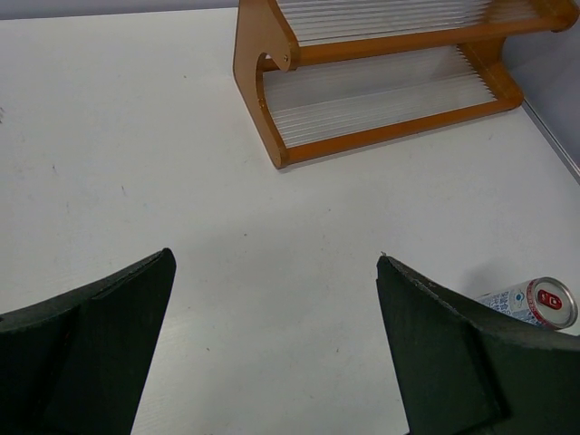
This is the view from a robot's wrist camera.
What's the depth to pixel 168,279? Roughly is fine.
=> That's 14 cm.
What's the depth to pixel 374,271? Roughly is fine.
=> That's 47 cm.
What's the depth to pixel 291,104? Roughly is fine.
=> That's 56 cm.
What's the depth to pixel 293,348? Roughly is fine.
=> That's 41 cm.
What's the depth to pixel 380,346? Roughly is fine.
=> That's 43 cm.
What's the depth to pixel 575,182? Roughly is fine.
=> That's 63 cm.
